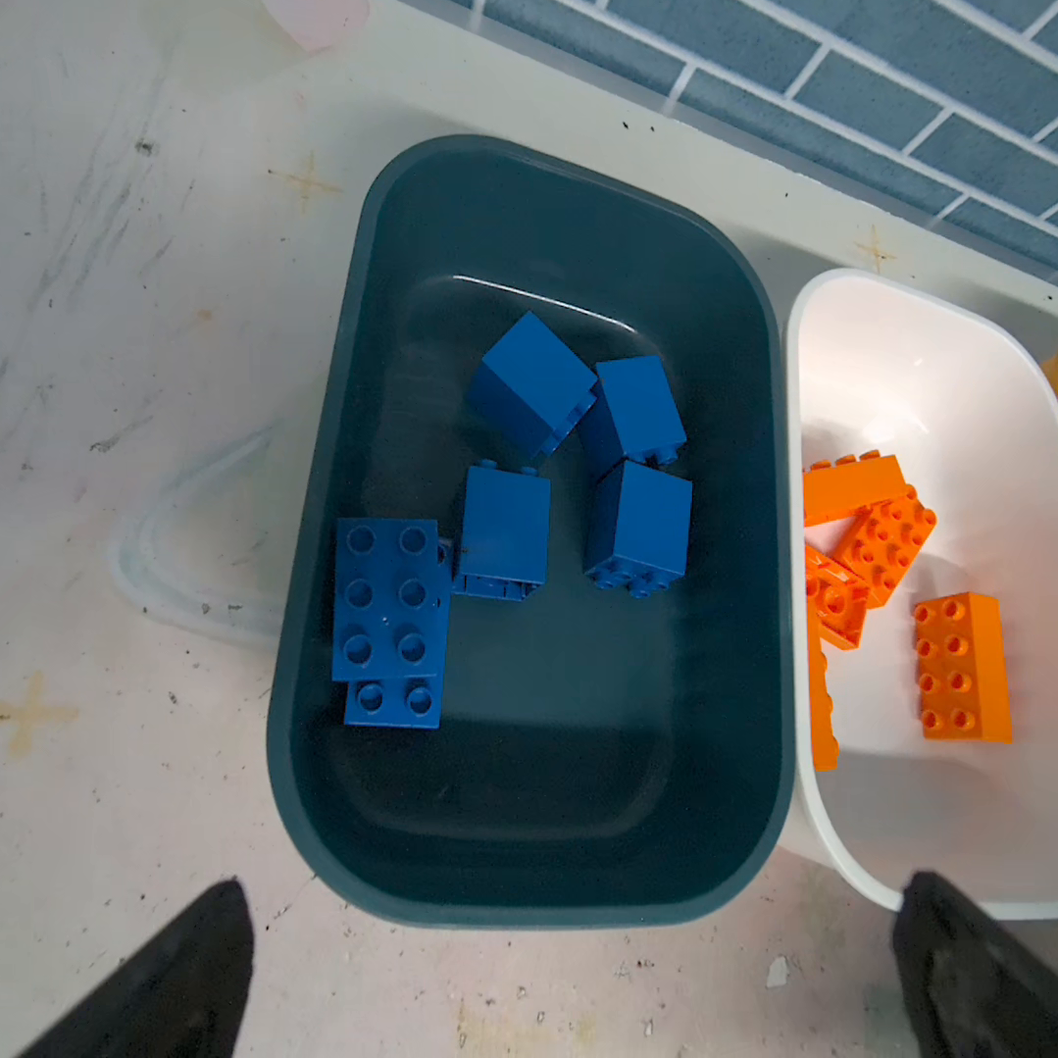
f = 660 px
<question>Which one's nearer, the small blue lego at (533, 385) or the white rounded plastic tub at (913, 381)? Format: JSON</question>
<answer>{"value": "small blue lego"}</answer>
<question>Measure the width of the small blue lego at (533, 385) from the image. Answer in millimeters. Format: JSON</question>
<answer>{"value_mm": 43}</answer>
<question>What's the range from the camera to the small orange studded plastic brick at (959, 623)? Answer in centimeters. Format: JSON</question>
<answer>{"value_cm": 31.6}</answer>
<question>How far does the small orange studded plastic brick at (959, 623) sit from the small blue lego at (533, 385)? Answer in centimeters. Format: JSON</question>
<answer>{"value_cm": 22.9}</answer>
